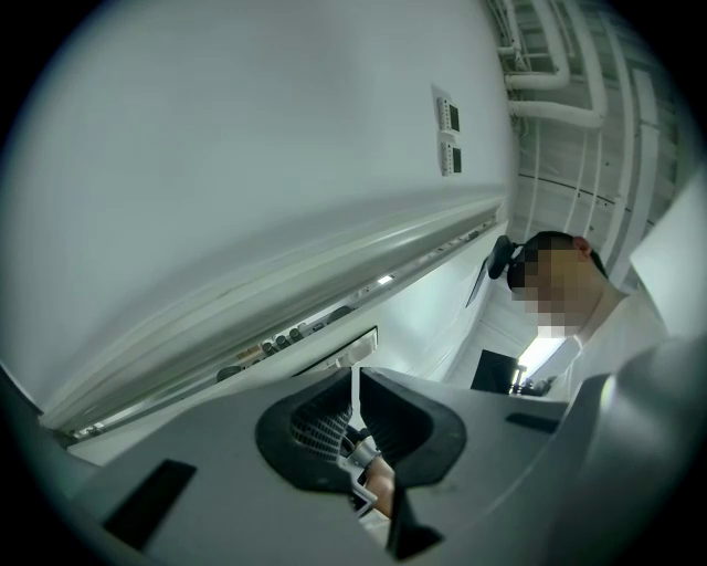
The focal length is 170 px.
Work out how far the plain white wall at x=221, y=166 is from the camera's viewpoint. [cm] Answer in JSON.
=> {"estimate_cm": 13.4}
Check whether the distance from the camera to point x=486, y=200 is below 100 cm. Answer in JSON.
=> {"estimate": true}
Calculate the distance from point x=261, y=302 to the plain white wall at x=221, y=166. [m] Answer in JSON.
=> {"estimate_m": 0.179}
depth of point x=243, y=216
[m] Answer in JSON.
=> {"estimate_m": 0.172}
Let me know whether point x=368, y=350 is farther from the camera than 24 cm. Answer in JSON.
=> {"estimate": true}
